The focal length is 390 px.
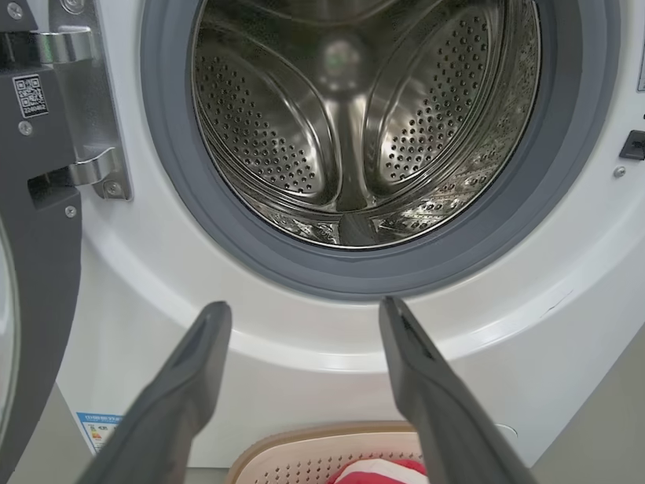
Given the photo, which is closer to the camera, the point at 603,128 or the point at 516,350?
the point at 603,128

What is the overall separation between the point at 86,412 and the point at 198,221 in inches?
10.49

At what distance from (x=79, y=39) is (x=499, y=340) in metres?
0.391

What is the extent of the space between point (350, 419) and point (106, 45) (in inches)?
15.49

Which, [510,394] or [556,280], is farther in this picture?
[510,394]

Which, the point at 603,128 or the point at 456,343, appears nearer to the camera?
the point at 603,128

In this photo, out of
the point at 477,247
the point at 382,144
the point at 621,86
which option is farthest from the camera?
the point at 382,144

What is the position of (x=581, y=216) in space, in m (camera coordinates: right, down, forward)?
(0.208, -0.020, 0.306)

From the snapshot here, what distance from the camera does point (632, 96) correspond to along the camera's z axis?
25.4cm

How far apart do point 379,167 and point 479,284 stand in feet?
0.918

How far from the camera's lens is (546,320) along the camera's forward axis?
0.346 metres

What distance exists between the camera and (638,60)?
0.242 metres

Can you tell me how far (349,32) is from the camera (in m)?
0.469

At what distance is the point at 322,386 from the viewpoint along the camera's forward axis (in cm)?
37.8

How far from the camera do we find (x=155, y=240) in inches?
11.33

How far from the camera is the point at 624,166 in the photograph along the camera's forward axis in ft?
0.928

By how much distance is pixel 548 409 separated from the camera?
428mm

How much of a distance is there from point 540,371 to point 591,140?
0.237 meters

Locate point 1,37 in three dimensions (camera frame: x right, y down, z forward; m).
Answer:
(-0.146, -0.093, 0.164)

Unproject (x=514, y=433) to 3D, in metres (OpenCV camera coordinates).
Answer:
(0.228, 0.227, 0.450)

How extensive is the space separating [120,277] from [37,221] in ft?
0.314

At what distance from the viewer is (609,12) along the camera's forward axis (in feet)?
0.734

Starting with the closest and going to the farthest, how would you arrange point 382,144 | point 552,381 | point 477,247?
1. point 477,247
2. point 552,381
3. point 382,144
